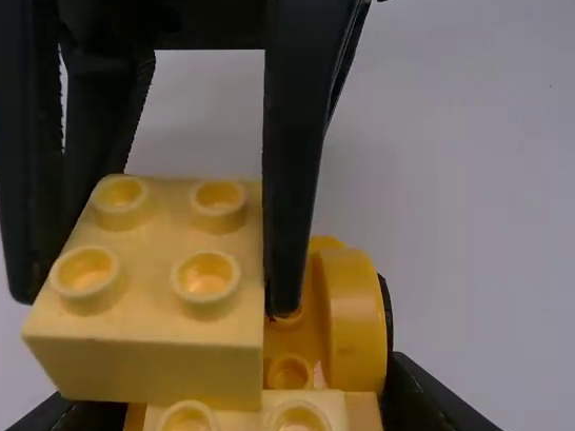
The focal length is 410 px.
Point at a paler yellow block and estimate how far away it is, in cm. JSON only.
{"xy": [147, 313], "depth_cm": 5.9}
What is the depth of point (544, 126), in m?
0.163
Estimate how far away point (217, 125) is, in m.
0.178
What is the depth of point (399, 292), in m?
0.119
